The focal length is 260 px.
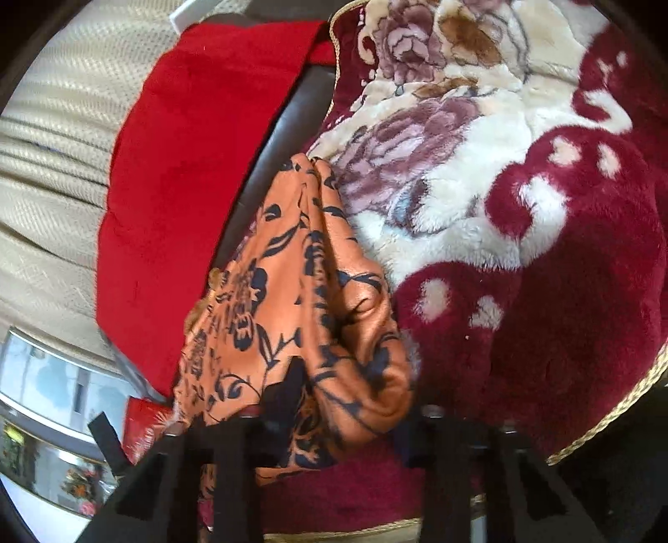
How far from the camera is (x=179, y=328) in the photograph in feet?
2.06

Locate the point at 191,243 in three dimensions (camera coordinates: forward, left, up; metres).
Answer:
(0.505, 0.333, 0.113)

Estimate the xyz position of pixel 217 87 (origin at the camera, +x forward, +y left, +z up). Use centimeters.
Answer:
(34.1, 23.8, 40.3)

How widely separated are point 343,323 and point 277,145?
391 millimetres

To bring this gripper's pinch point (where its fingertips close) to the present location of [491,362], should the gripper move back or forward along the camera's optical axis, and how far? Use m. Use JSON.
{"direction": "back", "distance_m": 0.035}

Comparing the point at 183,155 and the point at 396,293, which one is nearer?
the point at 396,293

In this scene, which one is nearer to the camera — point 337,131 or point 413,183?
point 413,183

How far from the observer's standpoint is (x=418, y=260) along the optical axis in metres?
0.14

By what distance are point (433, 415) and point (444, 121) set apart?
0.631 feet

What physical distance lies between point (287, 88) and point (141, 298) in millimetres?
688

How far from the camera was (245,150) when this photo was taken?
39.9 centimetres

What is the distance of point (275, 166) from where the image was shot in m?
0.41

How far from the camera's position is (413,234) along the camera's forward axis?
0.14 m

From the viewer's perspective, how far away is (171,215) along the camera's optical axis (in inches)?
18.96

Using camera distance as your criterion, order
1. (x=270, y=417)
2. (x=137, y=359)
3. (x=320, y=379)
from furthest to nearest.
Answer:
1. (x=137, y=359)
2. (x=320, y=379)
3. (x=270, y=417)

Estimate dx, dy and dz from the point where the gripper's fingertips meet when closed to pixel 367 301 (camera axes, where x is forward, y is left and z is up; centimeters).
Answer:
(0.1, -1.3, 3.3)

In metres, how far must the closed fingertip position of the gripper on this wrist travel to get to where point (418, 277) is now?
0.06

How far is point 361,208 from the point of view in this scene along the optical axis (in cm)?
19.0

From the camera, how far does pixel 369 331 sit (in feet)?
0.41

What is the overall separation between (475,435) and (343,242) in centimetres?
12.1

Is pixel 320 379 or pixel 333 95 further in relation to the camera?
pixel 333 95

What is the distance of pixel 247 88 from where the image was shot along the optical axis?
0.34 metres

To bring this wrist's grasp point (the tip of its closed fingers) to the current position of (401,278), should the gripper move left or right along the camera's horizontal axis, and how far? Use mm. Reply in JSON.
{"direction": "right", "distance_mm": 33}

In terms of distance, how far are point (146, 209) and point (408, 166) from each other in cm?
62.7

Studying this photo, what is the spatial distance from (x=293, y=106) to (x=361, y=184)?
0.29 meters

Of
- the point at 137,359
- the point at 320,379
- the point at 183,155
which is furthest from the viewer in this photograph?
the point at 137,359

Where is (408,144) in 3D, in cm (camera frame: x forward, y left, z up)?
(17.1, -5.3, 11.5)
